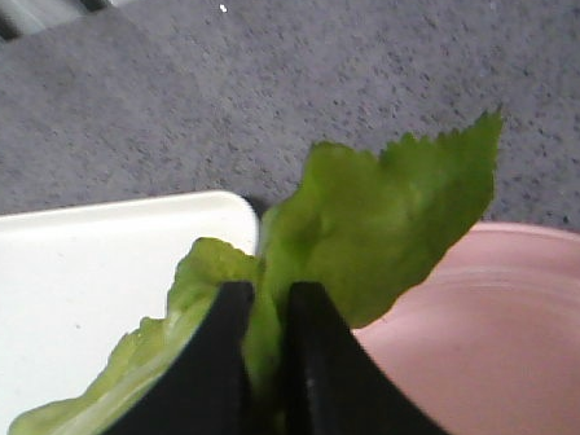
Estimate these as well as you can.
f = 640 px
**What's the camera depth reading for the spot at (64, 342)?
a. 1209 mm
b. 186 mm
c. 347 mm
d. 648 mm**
c.

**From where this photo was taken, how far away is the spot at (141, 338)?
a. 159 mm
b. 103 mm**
a.

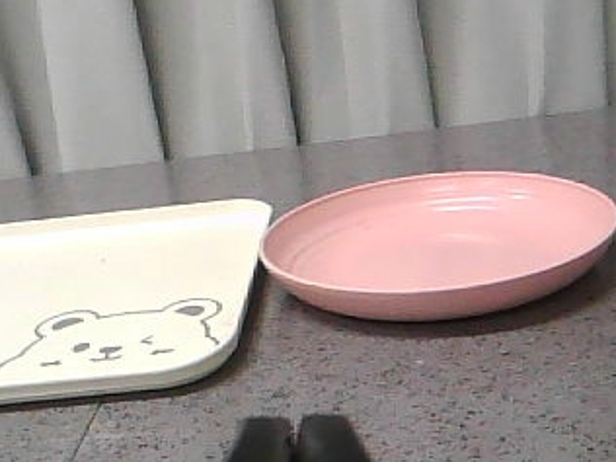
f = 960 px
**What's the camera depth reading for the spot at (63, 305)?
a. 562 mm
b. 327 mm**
a.

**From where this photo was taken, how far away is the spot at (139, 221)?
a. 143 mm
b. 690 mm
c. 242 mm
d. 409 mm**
b.

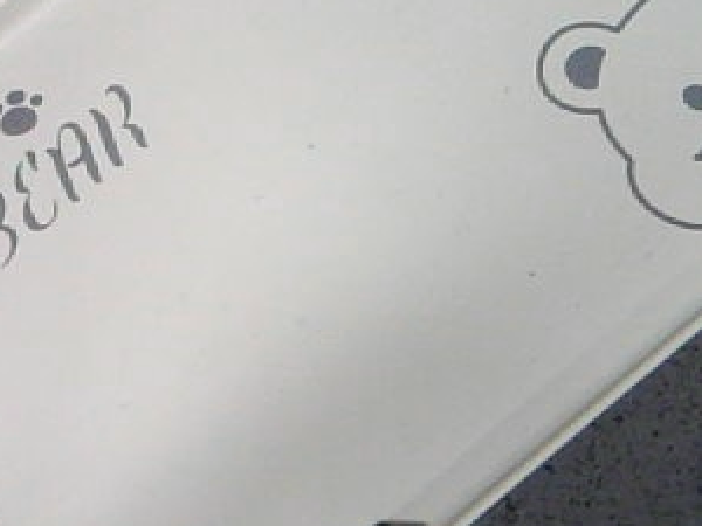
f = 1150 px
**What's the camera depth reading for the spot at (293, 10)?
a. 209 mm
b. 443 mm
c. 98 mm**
b.

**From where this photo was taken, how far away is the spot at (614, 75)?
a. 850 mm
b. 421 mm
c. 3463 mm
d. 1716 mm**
b.

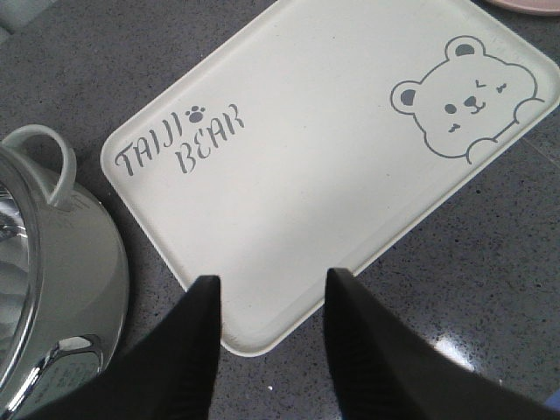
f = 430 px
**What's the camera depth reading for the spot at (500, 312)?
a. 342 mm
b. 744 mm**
a.

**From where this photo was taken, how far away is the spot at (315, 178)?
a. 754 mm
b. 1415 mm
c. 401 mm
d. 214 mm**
c.

